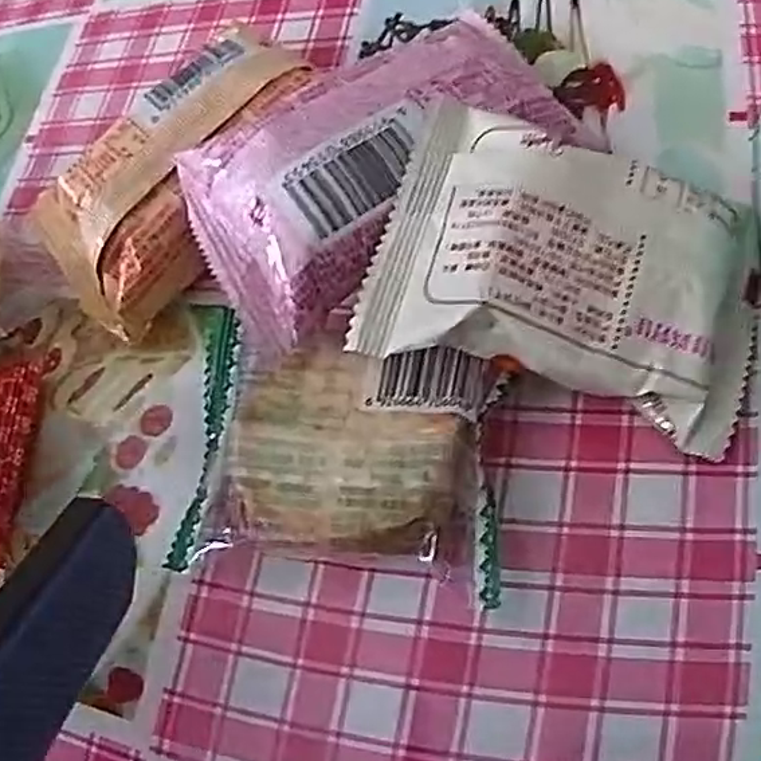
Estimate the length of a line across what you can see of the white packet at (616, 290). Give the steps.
True size: about 8.6 cm
Edges: (390, 221), (752, 333)
Size in pixels = sqrt((752 - 390)^2 + (333 - 221)^2) = 379 px
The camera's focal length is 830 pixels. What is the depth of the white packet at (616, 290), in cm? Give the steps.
Distance = focal length * true size / size in pixels = 830 * 8.6 / 379 = 18.8 cm
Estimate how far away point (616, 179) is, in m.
0.182
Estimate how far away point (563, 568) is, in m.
0.164
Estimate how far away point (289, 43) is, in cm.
27.1
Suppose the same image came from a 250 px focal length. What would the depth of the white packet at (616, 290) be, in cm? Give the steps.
Distance = focal length * true size / size in pixels = 250 * 8.6 / 379 = 5.7 cm
